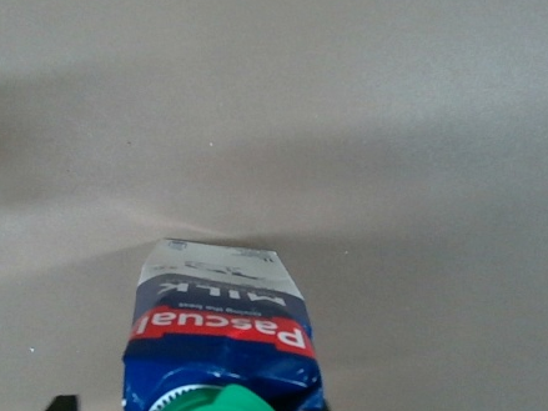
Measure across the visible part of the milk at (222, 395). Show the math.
Actual size ≈ 5.4 cm
Edges: (122, 391), (323, 399)
Apparent size = √((323 - 122)² + (399 - 391)²) = 201 px
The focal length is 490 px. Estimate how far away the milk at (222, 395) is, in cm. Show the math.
Depth = focal length · actual size / apparent size = 490 · 5.4 / 201 = 13.2 cm
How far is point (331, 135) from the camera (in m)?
0.29
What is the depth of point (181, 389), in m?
0.12
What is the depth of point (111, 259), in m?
0.30
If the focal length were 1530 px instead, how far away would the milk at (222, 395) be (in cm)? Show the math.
Depth = focal length · actual size / apparent size = 1530 · 5.4 / 201 = 41.1 cm
